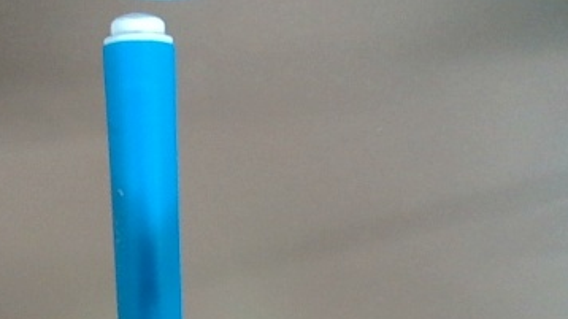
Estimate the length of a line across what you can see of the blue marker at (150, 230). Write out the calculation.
Actual size: about 1.3 cm
Edges: (114, 232), (178, 230)
Apparent size = sqrt((178 - 114)^2 + (232 - 230)^2) = 64 px
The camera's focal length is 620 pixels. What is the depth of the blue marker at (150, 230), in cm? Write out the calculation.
Distance = focal length * actual size / apparent size = 620 * 1.3 / 64 = 12.6 cm
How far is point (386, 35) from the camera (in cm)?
32.0
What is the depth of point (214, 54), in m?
0.313
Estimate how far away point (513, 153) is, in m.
0.402
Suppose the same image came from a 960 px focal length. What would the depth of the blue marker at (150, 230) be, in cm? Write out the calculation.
Distance = focal length * actual size / apparent size = 960 * 1.3 / 64 = 19.5 cm
